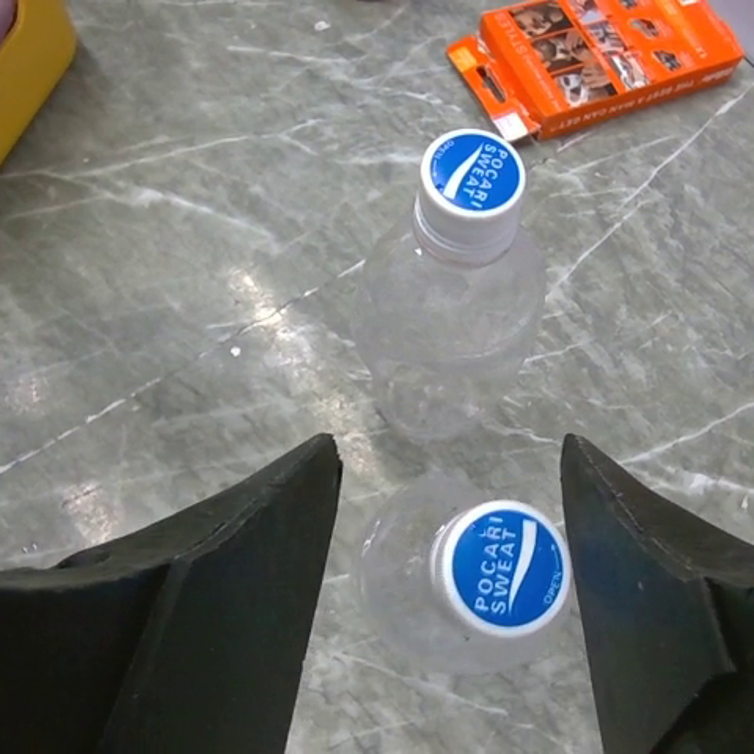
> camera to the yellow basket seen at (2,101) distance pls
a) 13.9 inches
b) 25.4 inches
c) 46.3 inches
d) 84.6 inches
a
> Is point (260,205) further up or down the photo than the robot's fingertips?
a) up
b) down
a
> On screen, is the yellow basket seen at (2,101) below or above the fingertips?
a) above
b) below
a
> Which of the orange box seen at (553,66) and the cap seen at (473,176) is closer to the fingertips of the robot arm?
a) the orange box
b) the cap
b
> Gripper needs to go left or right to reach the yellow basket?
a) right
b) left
b
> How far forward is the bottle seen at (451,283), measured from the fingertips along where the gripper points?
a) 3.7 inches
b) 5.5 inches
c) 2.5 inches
c
